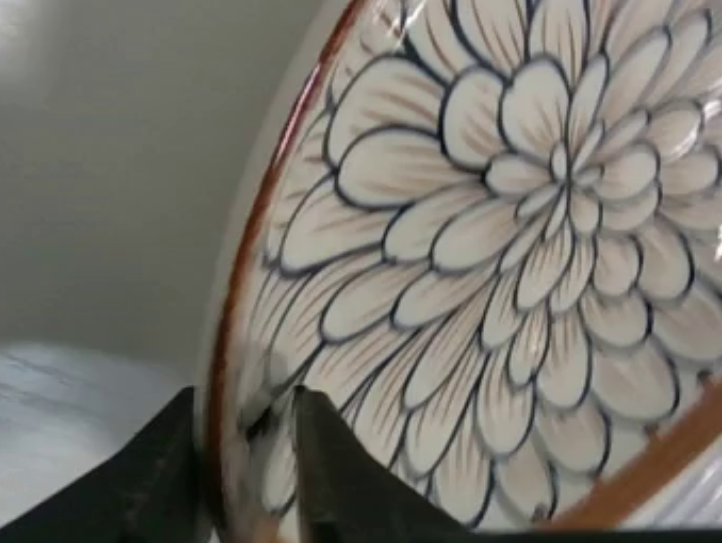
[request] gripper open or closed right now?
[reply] The fingers are partly open, with the rim of the dish between them.
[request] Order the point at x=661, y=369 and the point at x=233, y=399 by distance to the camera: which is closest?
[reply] The point at x=233, y=399
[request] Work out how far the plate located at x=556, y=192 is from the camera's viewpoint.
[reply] 17.5 cm
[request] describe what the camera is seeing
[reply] A close-up of a glossy white plate with a dark-outlined petal pattern and a brown rim, with dark gripper fingers at its edge and a grey surface behind.
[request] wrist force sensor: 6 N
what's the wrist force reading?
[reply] 6 N
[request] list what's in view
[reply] patterned plate, dark gripper fingers, grey surface
